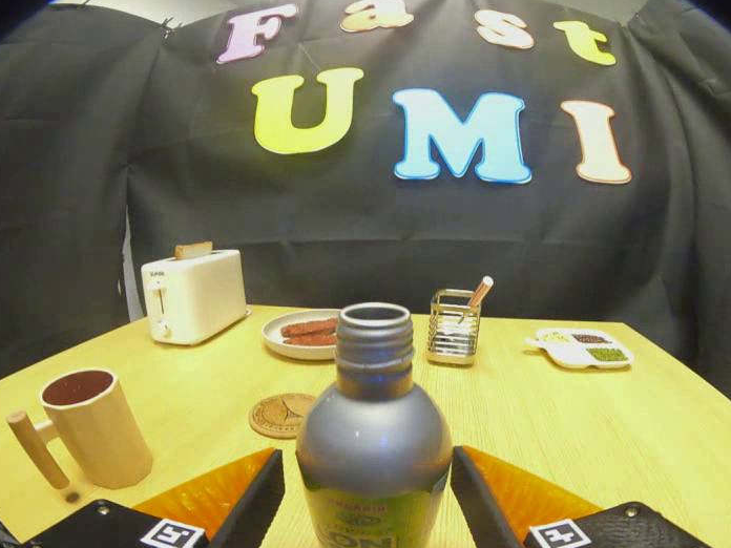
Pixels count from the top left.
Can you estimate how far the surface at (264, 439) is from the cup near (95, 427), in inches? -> roughly 6.4 in
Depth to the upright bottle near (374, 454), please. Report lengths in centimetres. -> roughly 9.4 cm
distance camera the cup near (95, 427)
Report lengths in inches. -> roughly 6.8 in
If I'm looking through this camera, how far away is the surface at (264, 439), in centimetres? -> roughly 27.8 cm
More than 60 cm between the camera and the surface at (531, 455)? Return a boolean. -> false
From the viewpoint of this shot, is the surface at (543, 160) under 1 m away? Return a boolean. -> true
